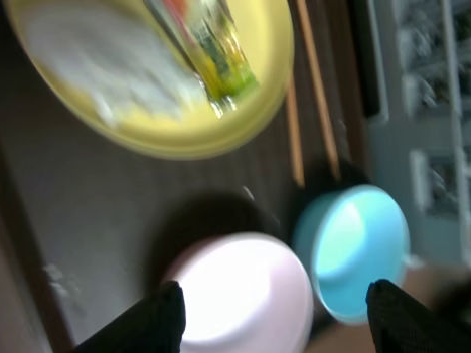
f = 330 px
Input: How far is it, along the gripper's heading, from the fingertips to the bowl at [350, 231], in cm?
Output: 21.3
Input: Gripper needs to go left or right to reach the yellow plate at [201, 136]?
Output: left
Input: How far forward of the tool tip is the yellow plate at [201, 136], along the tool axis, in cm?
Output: 17.0
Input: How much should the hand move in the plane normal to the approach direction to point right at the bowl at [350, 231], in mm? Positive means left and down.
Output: -80, 125
